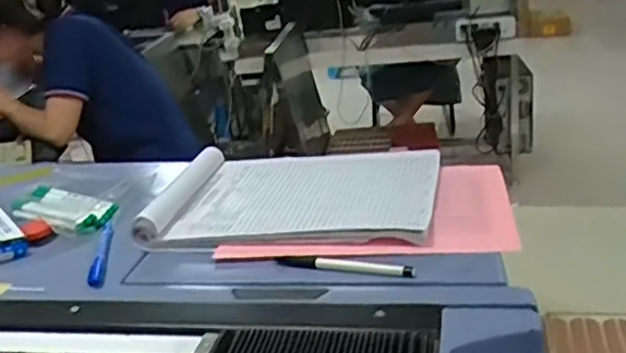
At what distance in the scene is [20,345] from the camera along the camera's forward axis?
58.5cm

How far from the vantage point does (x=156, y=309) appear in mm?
614

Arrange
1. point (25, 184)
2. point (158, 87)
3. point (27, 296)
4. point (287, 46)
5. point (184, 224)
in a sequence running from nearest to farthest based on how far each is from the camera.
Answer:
point (27, 296), point (184, 224), point (25, 184), point (158, 87), point (287, 46)

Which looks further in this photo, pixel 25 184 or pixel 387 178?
pixel 25 184

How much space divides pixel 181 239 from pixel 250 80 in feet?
7.29

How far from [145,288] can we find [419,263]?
0.850 feet

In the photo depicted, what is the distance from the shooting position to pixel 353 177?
31.88 inches

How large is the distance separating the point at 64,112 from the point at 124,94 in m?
0.16

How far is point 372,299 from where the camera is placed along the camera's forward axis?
1.926 ft

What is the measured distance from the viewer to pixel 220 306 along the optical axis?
60.6 centimetres

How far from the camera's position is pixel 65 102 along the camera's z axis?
67.40 inches

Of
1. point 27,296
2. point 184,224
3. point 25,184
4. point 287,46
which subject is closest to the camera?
point 27,296

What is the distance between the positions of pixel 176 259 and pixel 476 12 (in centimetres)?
208.8

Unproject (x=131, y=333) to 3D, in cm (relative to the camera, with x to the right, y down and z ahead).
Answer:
(-15.7, 13.6, 58.8)

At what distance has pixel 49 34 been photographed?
5.739 ft

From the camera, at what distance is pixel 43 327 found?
2.025 ft

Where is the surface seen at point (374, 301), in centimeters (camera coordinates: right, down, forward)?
(5.3, 10.8, 58.5)

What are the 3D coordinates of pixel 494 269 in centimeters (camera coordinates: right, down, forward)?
(16.3, 8.4, 60.7)

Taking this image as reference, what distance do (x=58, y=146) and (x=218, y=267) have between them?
1219 mm

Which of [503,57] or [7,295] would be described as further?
[503,57]

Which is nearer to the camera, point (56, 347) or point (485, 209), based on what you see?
point (56, 347)

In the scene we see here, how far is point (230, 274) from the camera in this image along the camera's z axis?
2.128 ft

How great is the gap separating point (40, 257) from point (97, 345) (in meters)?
0.25
